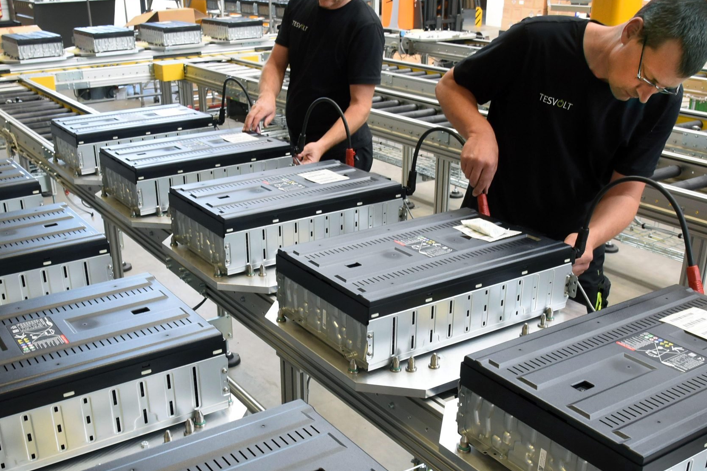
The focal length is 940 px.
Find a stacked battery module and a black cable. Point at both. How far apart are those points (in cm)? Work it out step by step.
Stacked battery module: at (650, 404), depth ≈ 132.9 cm
Black cable: at (645, 181), depth ≈ 175.2 cm
Gap across the image ≈ 38.5 cm
Depth gap = 175.2 - 132.9 = 42.3 cm
Distance = √(gap across the image² + depth gap²) = √(38.5² + 42.3²) = 57.2 cm
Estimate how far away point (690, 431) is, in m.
1.272
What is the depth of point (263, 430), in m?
1.402
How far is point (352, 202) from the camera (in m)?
2.149
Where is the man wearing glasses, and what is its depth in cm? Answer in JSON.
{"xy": [575, 117], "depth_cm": 199.7}
